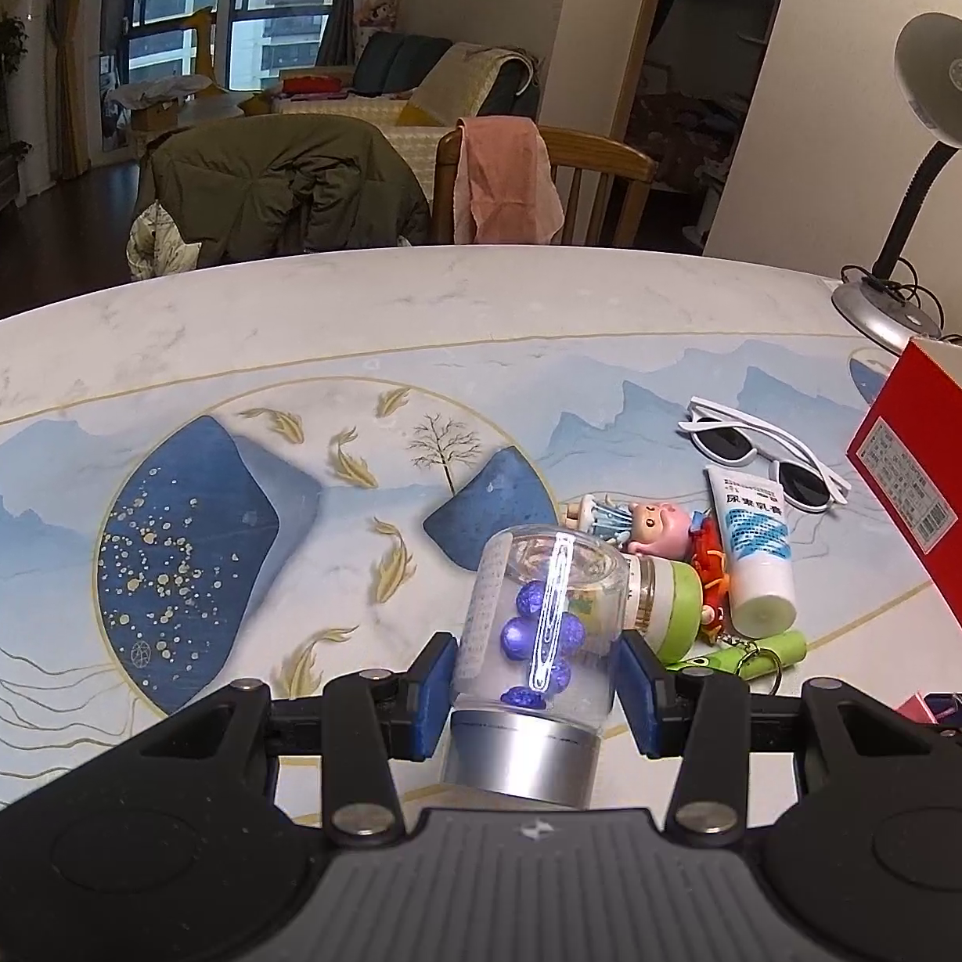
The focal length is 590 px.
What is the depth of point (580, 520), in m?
0.289
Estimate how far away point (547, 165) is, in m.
1.029
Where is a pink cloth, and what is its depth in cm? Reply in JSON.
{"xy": [504, 191], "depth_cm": 102.3}
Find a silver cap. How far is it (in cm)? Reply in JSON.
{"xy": [504, 752], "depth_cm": 11.8}
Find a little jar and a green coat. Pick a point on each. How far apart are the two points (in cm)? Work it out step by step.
Little jar: at (531, 689), depth ~ 12.7 cm
Green coat: at (252, 187), depth ~ 93.2 cm
Offset across the image ~ 86.9 cm
Depth offset = 93.2 - 12.7 = 80.5 cm
Straight-line distance = sqrt(offset across the image**2 + depth offset**2) = sqrt(86.9**2 + 80.5**2) = 118.5 cm
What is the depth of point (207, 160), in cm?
84.7
